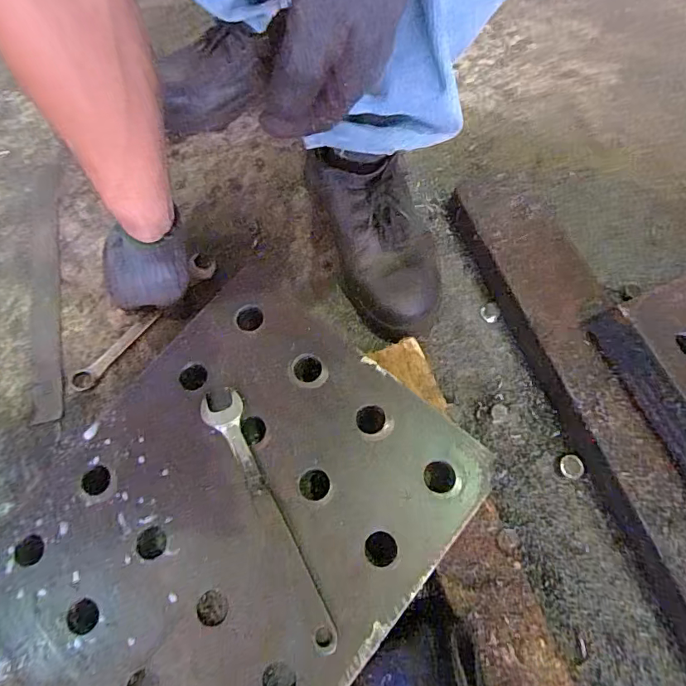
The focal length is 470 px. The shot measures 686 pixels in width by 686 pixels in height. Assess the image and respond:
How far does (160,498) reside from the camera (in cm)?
40.6

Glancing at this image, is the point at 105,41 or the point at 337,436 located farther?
the point at 337,436

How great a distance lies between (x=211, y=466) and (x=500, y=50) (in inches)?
27.53

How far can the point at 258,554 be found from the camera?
1.266 ft

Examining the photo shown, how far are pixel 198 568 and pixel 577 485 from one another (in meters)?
0.378

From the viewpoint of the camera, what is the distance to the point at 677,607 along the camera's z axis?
1.392 ft

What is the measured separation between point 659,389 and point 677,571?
6.38 inches

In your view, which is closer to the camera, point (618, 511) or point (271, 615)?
point (271, 615)

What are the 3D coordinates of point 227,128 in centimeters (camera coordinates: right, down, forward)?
(-15.2, -28.2, 62.3)

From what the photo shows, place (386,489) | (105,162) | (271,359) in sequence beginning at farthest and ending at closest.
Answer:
(271,359) > (386,489) > (105,162)

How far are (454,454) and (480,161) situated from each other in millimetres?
414

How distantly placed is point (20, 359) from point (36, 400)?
54 mm

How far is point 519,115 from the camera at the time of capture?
65.5 centimetres

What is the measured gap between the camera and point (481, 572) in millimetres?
417

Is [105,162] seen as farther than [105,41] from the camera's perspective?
Yes

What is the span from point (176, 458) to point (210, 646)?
5.88 inches

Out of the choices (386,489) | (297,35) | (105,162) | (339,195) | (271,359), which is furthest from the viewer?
(339,195)

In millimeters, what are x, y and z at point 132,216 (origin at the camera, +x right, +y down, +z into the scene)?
(-172, -103, 386)

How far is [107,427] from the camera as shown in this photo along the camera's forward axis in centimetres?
43.2

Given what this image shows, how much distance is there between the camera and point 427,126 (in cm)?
43.8

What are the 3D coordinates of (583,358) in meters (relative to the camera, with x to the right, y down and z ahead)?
(0.247, 0.016, 0.486)

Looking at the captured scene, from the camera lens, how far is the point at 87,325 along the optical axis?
0.530m

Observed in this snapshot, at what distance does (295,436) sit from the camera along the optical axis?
16.31 inches
